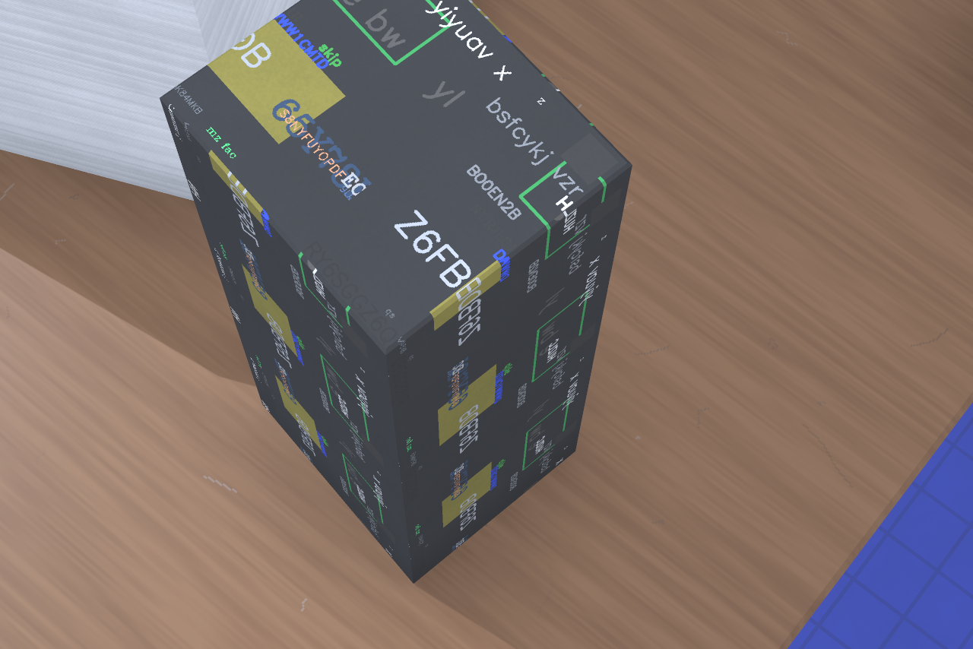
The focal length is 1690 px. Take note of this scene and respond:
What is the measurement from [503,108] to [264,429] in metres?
0.207

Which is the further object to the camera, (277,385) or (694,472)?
(694,472)

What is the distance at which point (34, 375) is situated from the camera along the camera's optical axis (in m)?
0.536

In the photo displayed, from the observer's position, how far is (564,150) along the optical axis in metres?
0.348

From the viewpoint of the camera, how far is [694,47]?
58.3cm

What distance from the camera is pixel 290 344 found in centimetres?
41.6

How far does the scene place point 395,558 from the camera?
0.507 meters

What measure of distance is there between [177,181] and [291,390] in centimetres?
11.7

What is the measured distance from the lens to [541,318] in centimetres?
38.8

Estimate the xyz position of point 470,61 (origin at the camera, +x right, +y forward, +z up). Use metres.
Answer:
(-0.003, 0.356, 0.055)

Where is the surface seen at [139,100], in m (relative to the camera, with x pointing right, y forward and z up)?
(-0.103, 0.501, 0.066)

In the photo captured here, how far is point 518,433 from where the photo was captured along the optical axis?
45.8 cm

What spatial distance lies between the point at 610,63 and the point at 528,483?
0.510 ft

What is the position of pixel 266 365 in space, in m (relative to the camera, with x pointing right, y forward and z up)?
(-0.061, 0.472, -0.012)

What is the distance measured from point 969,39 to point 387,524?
0.272 meters

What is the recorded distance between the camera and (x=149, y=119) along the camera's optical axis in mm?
512

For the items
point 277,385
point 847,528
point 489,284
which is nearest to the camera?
point 489,284

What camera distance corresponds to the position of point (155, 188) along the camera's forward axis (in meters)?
0.559

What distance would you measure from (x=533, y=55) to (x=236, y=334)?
141 millimetres

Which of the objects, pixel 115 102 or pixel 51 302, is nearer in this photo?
pixel 115 102

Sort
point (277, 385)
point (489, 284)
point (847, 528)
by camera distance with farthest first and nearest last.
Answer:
point (847, 528) → point (277, 385) → point (489, 284)

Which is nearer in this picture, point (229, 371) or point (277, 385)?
point (277, 385)

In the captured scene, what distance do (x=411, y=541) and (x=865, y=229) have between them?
0.638 ft
